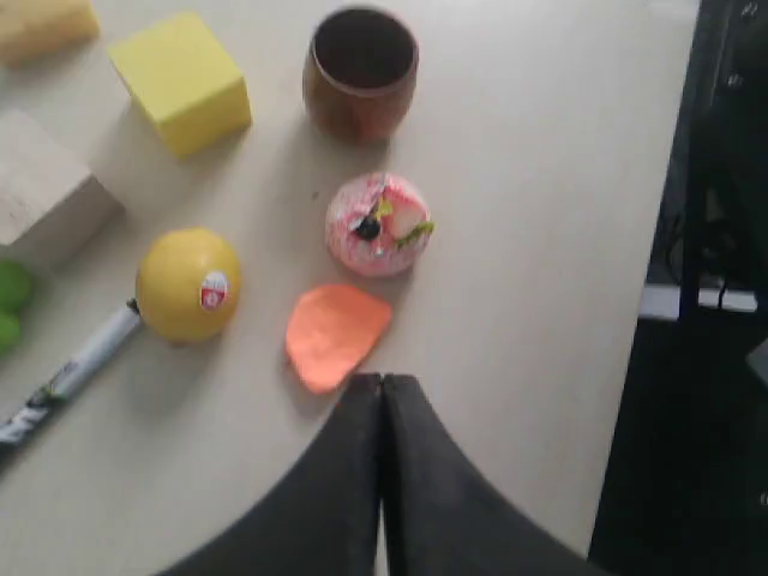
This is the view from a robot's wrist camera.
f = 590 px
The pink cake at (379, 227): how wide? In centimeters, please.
6.4

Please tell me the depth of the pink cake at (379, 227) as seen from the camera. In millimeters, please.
362

